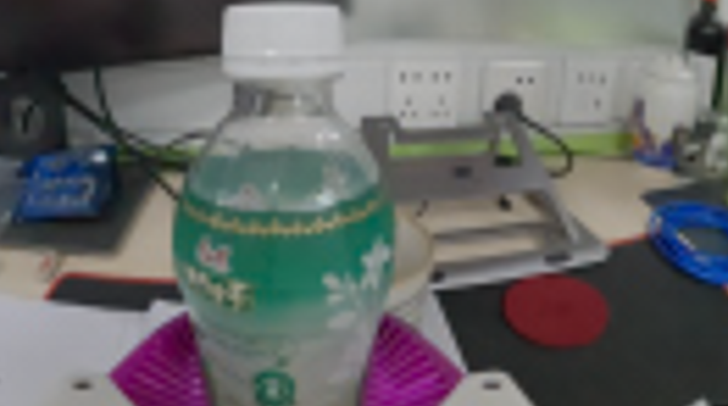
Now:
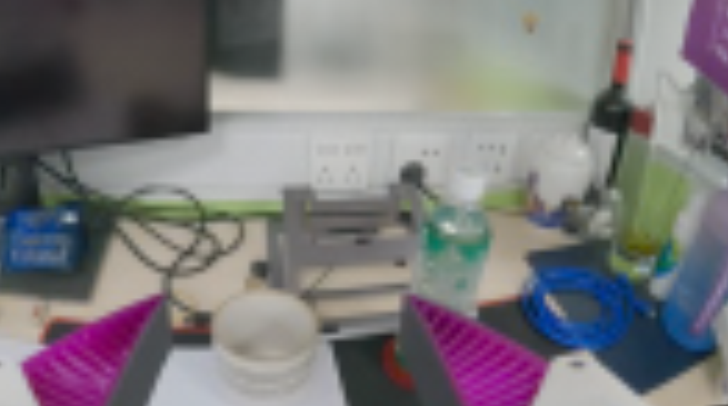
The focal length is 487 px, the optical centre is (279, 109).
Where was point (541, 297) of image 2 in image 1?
[670, 234]
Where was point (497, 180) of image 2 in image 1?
[598, 118]
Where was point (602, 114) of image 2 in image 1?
[698, 37]
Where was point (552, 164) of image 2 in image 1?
[658, 86]
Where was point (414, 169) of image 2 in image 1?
[509, 99]
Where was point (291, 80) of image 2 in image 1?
[363, 0]
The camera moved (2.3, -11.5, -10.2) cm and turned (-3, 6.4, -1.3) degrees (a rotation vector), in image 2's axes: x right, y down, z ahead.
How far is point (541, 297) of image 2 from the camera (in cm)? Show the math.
In image 1: (670, 234)
Lens distortion: too large to triangulate
Depth: about 48.5 cm
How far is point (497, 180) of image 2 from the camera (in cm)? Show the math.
In image 1: (598, 118)
Lens distortion: too large to triangulate
Depth: about 68.2 cm
